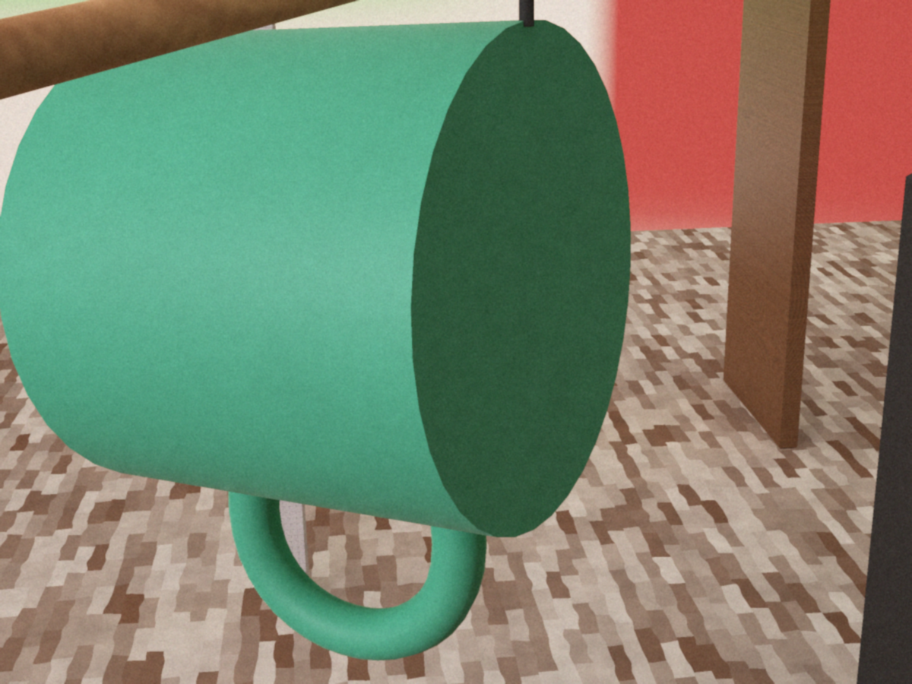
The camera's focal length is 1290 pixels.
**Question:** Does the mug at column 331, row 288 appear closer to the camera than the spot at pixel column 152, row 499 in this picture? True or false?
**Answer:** true

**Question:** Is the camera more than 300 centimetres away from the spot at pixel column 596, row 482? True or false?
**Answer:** false

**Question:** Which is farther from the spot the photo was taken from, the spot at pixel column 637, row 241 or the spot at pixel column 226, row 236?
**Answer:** the spot at pixel column 637, row 241

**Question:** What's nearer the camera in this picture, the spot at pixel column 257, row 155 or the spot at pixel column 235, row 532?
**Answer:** the spot at pixel column 257, row 155

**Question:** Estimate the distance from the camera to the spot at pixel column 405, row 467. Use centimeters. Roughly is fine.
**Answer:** 19 centimetres

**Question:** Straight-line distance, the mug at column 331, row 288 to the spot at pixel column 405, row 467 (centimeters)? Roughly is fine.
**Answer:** 3 centimetres

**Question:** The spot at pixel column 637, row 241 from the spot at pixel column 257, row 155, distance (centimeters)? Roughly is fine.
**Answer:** 401 centimetres

